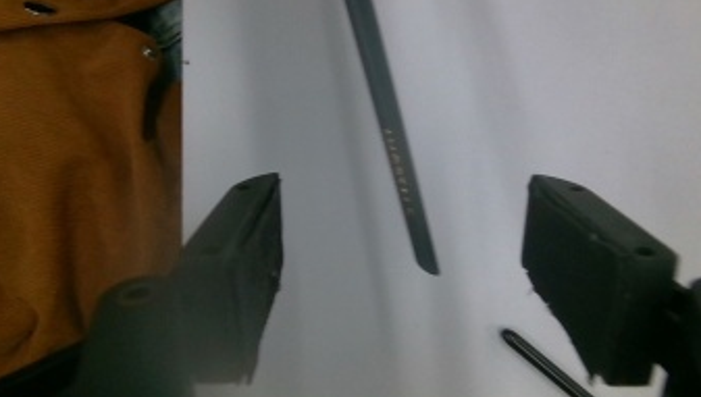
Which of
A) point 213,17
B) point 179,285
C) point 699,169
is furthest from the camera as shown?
point 213,17

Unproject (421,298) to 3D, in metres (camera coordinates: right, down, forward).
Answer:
(0.029, 0.041, 0.188)

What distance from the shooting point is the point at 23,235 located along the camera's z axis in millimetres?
241

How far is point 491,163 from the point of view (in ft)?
0.598

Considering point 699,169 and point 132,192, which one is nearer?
point 699,169

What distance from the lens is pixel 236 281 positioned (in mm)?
71

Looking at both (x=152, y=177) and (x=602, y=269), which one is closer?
(x=602, y=269)

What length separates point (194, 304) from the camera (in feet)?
0.229

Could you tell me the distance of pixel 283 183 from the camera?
0.198m

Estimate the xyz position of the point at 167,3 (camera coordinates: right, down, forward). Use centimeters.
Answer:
(-11.1, -11.9, 27.1)

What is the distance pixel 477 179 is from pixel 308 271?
0.081 meters

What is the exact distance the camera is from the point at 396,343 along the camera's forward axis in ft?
0.624

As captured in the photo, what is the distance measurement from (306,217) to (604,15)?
0.480 feet

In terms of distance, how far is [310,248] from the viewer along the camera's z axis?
0.642ft

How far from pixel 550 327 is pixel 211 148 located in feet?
0.529

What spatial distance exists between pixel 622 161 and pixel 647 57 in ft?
0.138

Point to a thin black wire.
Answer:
[548, 366]

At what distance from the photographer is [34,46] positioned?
0.782ft
